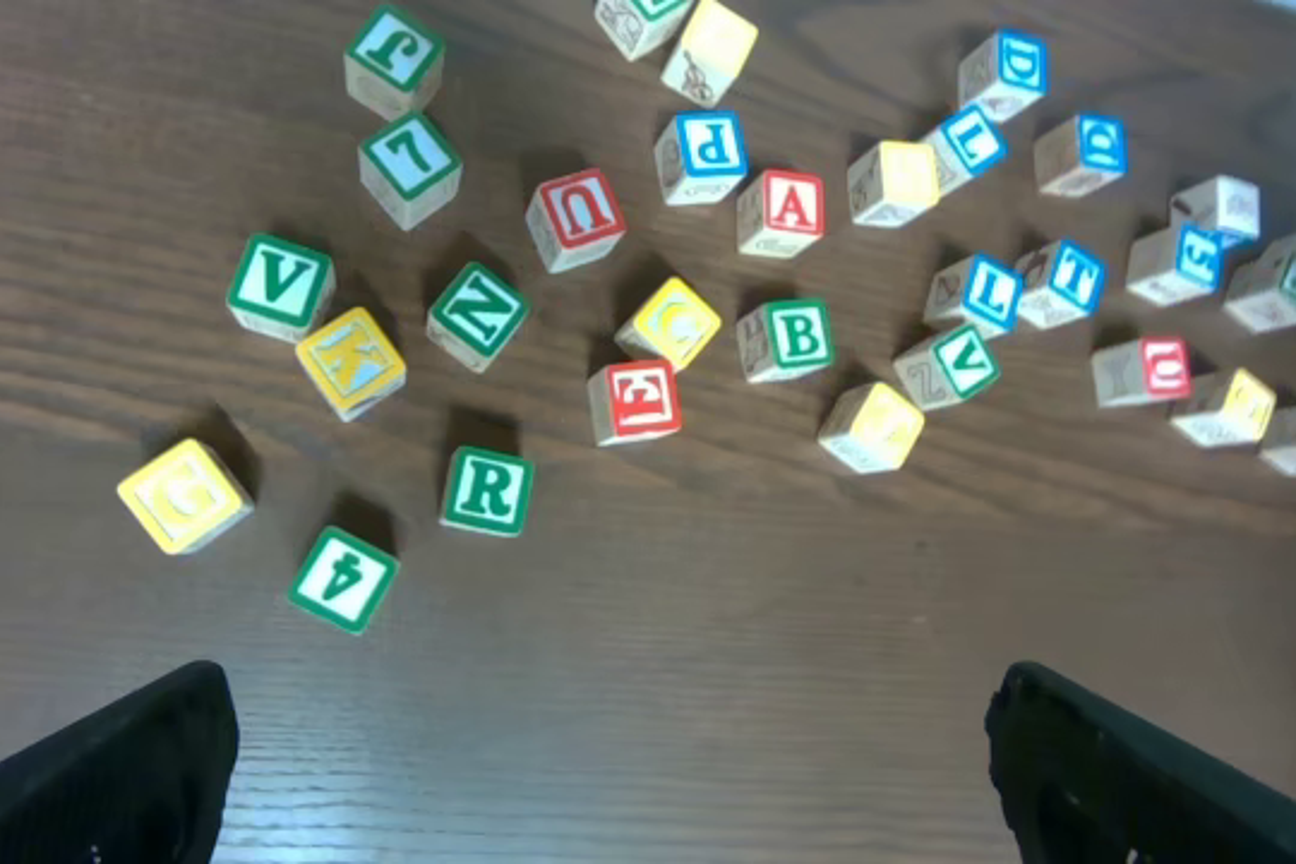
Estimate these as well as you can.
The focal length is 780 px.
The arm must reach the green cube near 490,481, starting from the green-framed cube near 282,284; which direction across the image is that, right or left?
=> right
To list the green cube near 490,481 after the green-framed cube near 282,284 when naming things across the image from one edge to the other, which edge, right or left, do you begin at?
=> left
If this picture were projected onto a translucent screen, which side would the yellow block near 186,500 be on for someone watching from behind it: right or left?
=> right
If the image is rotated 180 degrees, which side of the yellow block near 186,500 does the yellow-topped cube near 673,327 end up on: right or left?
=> left
